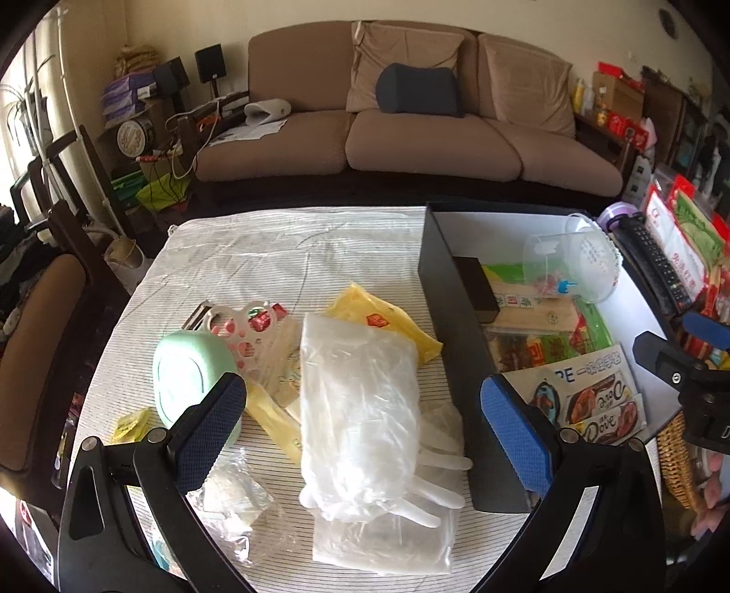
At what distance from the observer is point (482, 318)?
1.060 feet

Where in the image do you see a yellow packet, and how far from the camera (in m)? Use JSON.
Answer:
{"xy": [379, 319], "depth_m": 0.320}

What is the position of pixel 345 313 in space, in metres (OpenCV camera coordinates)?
(-0.020, 0.019, 0.330)

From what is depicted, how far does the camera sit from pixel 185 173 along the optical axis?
92.6cm

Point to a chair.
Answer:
[37, 329]

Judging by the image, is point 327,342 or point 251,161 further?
point 251,161

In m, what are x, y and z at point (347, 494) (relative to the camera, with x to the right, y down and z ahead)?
(-0.010, 0.136, 0.159)

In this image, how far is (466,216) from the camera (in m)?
0.342

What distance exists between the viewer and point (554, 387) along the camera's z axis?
0.244 metres

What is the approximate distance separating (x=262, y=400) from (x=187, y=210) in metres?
1.202

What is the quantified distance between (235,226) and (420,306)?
1.234ft

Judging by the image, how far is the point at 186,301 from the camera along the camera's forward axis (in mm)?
389

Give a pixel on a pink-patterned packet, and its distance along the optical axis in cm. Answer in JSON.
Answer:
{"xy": [247, 329], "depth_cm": 30.4}

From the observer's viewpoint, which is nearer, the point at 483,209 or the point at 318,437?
the point at 318,437

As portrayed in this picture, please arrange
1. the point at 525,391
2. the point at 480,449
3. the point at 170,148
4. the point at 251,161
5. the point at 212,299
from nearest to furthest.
1. the point at 480,449
2. the point at 525,391
3. the point at 212,299
4. the point at 251,161
5. the point at 170,148

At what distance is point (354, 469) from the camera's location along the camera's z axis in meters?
0.168

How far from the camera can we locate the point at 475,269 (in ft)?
1.180

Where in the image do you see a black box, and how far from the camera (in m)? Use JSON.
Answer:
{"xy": [452, 319], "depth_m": 0.269}

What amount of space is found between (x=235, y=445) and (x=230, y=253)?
0.320 m

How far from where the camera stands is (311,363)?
0.246m

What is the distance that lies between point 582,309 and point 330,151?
85.6 cm
